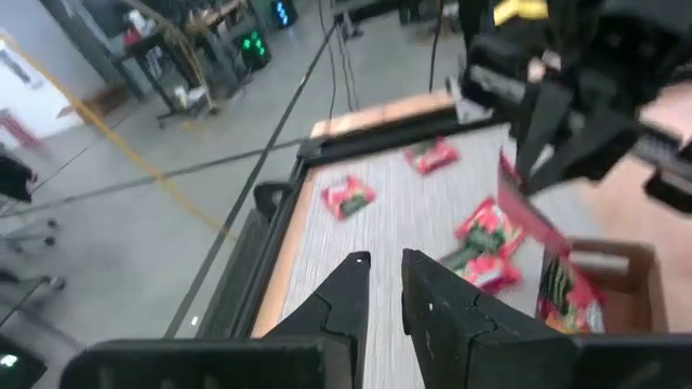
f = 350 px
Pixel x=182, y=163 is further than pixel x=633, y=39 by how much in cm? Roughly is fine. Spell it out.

two hundred ninety-seven centimetres

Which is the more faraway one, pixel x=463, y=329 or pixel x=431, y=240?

pixel x=431, y=240

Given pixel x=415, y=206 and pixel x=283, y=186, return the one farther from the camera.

pixel x=283, y=186

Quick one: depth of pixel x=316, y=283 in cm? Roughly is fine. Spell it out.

forty-four centimetres

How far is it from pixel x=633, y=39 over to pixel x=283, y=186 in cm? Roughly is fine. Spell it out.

forty-seven centimetres

